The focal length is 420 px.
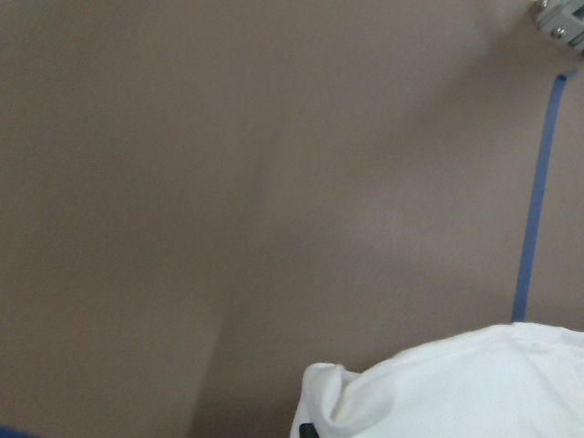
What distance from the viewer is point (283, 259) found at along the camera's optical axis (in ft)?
0.81

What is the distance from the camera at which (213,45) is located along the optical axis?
10.44 inches

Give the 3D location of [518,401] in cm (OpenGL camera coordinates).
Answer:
(13.0, -10.3, -24.3)

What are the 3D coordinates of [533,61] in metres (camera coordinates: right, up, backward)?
(0.191, 0.127, -0.336)

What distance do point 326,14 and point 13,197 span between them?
0.23 m

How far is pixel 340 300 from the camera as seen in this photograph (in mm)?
249

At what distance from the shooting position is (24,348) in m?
0.20

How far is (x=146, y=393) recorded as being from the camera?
0.21 metres

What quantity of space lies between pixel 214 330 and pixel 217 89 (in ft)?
0.47

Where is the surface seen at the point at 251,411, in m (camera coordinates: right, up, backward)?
(-0.021, -0.100, -0.222)

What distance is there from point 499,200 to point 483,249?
40mm

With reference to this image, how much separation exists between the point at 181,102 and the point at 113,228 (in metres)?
0.08

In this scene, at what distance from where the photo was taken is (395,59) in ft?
0.99

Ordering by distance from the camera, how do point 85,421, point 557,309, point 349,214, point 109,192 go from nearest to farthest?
point 85,421, point 109,192, point 349,214, point 557,309

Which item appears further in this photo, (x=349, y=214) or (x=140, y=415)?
(x=349, y=214)

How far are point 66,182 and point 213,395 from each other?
0.14 m

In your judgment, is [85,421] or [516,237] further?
[516,237]

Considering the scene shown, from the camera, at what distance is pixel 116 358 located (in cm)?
21.1

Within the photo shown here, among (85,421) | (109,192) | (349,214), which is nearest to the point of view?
(85,421)

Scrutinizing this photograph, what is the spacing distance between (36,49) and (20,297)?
0.14 metres

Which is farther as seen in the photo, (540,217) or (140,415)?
(540,217)

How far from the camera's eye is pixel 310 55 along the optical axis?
11.13 inches

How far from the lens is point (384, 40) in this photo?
0.30m
